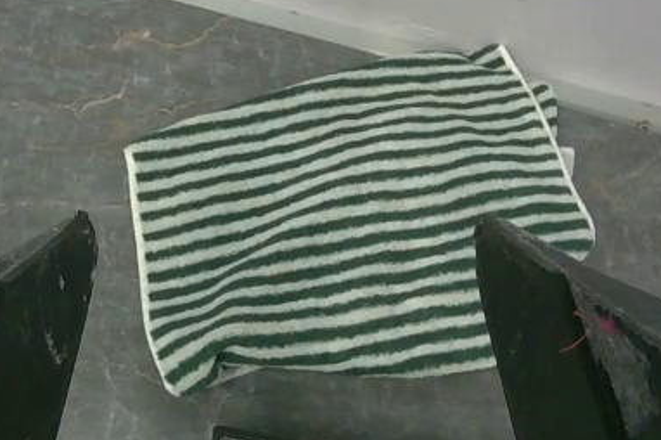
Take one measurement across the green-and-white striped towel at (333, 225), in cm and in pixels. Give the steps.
Real size ~ 34.2 cm
Edge pixels: (137, 250), (576, 195)
Apparent size = sqrt((576 - 137)**2 + (250 - 195)**2) = 442 px
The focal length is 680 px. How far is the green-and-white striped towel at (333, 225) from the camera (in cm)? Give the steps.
Depth = focal length * real size / apparent size = 680 * 34.2 / 442 = 52.6 cm
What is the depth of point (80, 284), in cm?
14.0
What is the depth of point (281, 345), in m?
0.449
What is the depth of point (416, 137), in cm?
54.7
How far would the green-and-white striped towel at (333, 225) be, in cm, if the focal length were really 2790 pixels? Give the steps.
Depth = focal length * real size / apparent size = 2790 * 34.2 / 442 = 215.9 cm
